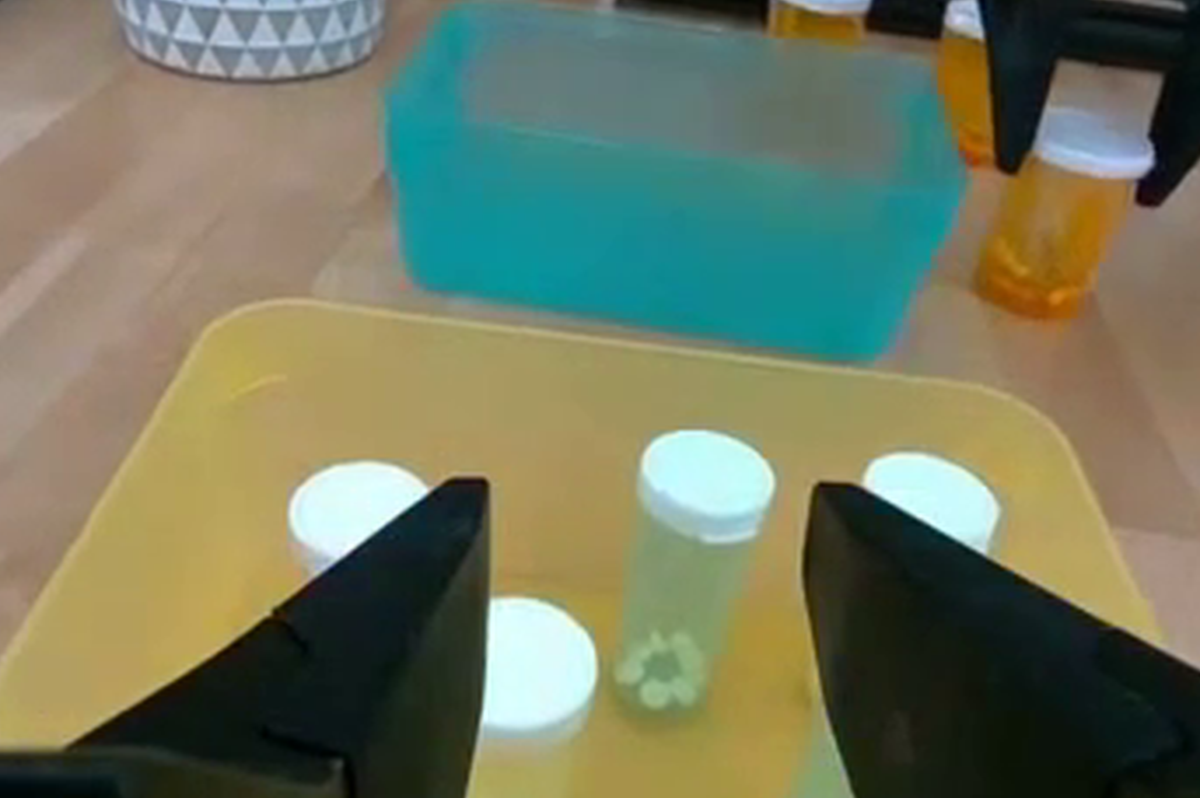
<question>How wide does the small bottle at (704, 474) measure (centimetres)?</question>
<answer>about 2.2 centimetres</answer>
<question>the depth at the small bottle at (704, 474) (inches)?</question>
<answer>about 8.9 inches</answer>
